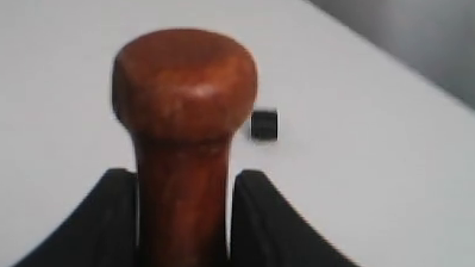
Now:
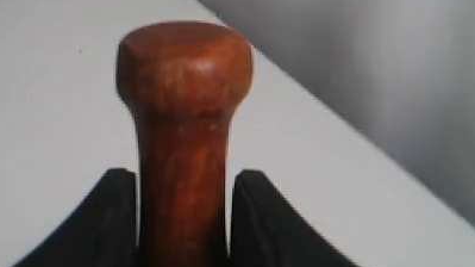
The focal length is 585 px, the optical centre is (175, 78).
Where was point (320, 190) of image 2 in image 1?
[332, 100]
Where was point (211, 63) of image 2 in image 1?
moved
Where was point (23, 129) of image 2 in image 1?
[15, 64]
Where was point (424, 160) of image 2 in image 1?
[444, 66]
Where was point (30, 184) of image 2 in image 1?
[24, 116]
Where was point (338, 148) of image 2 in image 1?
[350, 58]
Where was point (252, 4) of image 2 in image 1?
out of view
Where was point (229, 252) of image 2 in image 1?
on the gripper
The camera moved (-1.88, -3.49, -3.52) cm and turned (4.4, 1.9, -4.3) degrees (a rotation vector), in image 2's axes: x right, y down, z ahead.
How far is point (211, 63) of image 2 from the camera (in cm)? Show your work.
Match in image 1: it moved, so can't triangulate
Depth by eye ≈ 10.1 cm
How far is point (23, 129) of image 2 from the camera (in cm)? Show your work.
Match in image 1: (15, 64)
Lens distortion: small
Without the rotation = (15, 64) rotated by (-4.4, -1.9, 4.3) degrees = (-6, 96)
Shift in y = 96 − 129 = -33 px
Pixels from centre = 96 − 78 = 18 px
Depth = (focal length × move down − pixels from centre × move ahead) / shift = (585 × (-3.49) − 18 × (-3.52)) / (-33) = (-2041.65 − (-63.36)) / (-33) = -1978.29 / (-33) = 59.9 cm
